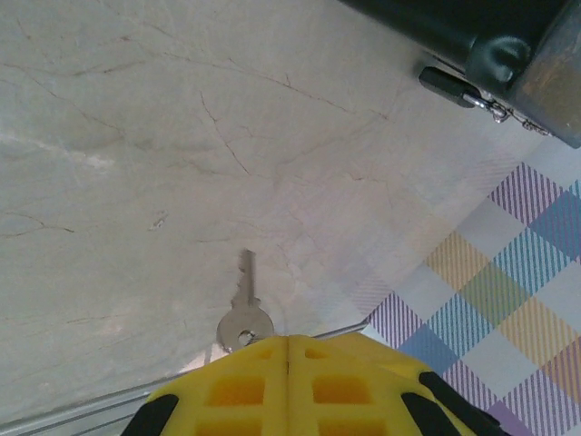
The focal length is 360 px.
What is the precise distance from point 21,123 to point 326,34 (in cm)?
12.4

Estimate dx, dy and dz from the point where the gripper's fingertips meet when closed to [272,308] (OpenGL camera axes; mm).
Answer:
(-13, -54, -262)

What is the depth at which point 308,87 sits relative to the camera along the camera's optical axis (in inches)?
6.87

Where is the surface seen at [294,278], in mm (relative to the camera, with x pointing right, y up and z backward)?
(9, -56, -335)

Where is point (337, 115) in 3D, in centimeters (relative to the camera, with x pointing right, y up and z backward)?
(3.0, 5.9, -20.4)

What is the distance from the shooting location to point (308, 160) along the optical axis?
8.54 inches

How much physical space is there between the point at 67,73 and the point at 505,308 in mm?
749

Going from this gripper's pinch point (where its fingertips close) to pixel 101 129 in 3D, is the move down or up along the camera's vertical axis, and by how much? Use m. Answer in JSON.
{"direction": "up", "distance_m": 0.067}

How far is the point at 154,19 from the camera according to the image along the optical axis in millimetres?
112

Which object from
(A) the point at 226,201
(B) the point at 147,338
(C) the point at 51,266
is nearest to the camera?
(C) the point at 51,266

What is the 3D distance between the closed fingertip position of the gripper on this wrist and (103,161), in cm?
10.0

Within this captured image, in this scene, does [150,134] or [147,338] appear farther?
[147,338]

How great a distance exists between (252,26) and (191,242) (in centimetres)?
11.8

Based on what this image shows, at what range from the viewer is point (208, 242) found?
213 mm

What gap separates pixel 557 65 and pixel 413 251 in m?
0.483

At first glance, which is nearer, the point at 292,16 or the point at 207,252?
the point at 292,16

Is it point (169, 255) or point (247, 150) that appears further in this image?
point (169, 255)

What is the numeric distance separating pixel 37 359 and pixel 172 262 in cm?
8.7

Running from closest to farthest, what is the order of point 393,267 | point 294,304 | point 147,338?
point 147,338 → point 294,304 → point 393,267

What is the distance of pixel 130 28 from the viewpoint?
0.110m

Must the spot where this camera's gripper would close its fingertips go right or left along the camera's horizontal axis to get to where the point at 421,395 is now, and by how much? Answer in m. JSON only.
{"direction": "right", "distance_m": 0.023}

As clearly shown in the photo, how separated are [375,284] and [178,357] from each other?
13.72 inches

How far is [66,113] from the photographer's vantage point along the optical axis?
0.379 ft

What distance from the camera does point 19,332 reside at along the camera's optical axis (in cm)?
16.9

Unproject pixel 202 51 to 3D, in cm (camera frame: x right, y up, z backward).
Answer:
(-3.0, 6.1, -12.9)

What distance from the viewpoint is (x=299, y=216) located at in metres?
0.258

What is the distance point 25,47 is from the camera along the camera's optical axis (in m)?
0.098
